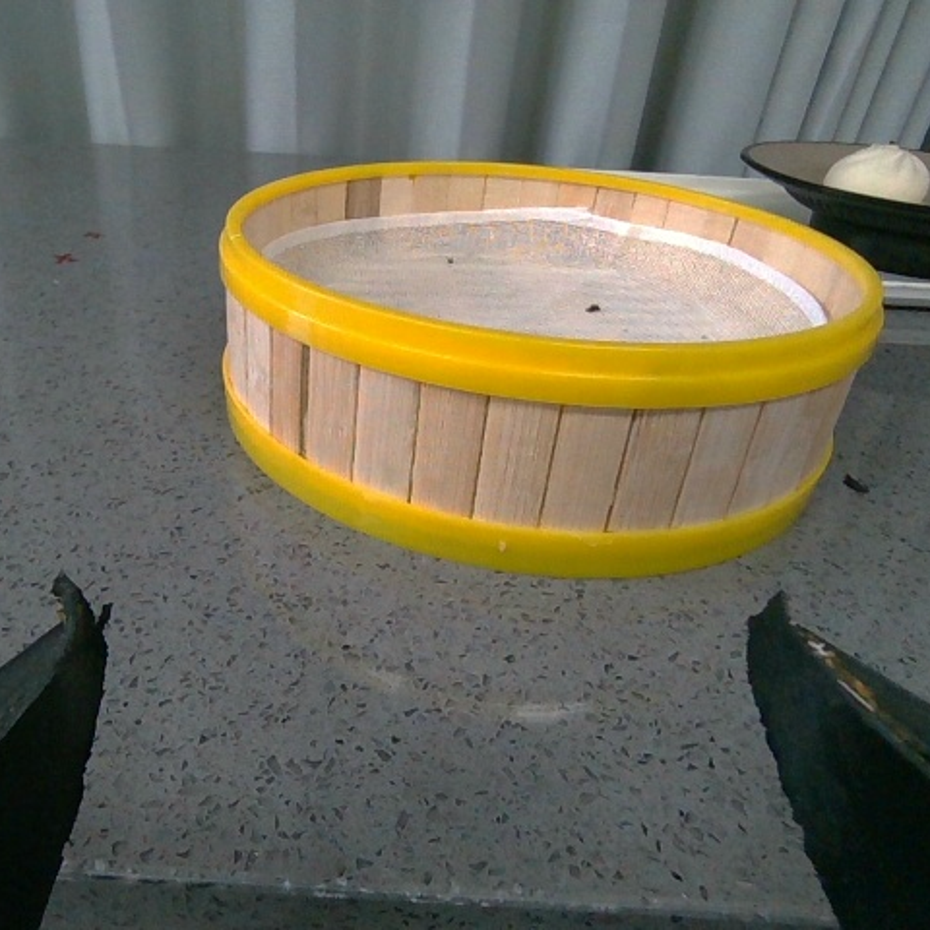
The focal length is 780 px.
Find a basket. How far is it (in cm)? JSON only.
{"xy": [477, 444], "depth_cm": 19.6}
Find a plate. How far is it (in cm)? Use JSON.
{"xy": [921, 241], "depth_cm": 40.8}
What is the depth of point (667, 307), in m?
0.322
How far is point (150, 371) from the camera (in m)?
0.314
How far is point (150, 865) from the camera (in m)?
0.141
